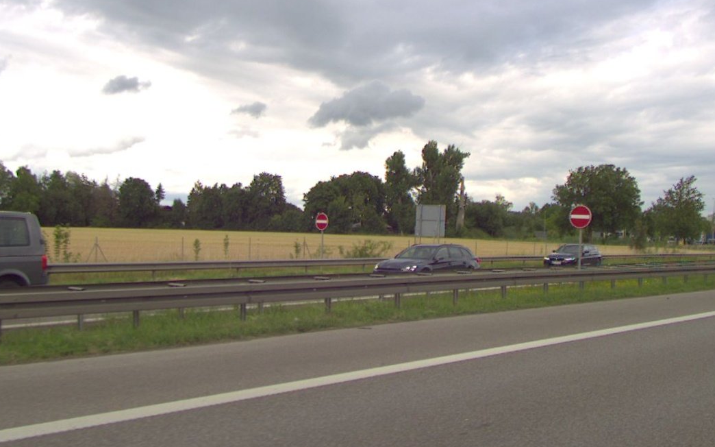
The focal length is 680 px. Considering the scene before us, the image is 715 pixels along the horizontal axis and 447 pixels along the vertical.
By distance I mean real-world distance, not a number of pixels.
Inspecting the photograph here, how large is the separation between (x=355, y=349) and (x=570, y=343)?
10.9 feet

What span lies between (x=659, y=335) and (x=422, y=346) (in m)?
4.28

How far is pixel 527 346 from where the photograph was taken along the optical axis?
387 inches

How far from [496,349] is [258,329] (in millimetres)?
3529

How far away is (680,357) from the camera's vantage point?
366 inches

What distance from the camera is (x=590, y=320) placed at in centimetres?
1330

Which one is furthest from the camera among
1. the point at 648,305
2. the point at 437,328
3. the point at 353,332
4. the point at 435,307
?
the point at 648,305

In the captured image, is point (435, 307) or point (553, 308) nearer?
point (435, 307)

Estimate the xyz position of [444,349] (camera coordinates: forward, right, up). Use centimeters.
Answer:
(924, 115, -163)

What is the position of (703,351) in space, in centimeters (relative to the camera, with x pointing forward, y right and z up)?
(988, 473, -170)

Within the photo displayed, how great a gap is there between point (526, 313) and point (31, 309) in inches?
378

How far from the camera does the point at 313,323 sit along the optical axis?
1127cm

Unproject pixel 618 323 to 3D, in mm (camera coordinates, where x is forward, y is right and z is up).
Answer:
(12864, 4692, -1756)

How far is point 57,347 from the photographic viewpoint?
26.7ft

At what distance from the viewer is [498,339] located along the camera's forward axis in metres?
10.5

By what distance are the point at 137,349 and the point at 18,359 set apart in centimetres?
150

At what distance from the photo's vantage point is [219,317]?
11426 mm

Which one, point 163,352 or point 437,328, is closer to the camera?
point 163,352

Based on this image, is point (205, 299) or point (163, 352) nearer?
point (163, 352)

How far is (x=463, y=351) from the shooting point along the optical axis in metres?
9.23

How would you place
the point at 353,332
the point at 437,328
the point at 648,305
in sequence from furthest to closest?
the point at 648,305, the point at 437,328, the point at 353,332

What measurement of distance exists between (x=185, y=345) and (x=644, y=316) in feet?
31.5

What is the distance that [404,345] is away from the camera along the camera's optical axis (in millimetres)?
9523
